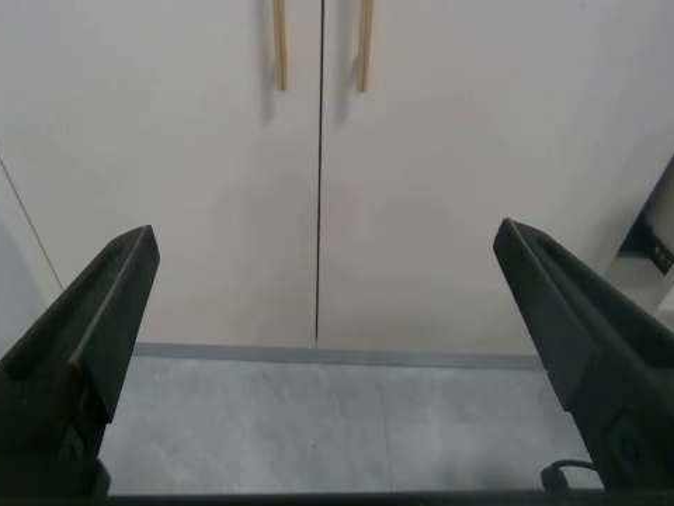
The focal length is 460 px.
Question: Identify whichever of the surface at [626, 271] and the surface at [664, 47] lies farther from the camera.
Answer: the surface at [626, 271]

Question: Which is the more distant of the surface at [664, 291] and the surface at [228, 339]?
Answer: the surface at [228, 339]

Question: Which is closer to the camera if you compare the surface at [252, 101] and the surface at [462, 293]?
Answer: the surface at [252, 101]

Question: Give the depth of the surface at [298, 449] relative to the camera. No need to be exact. Write numbers in words.
Answer: seventy-three centimetres

Question: how far is it the surface at [664, 291] to the surface at [228, 339]
No need to be exact. Write numbers in words.
Answer: sixty-one centimetres

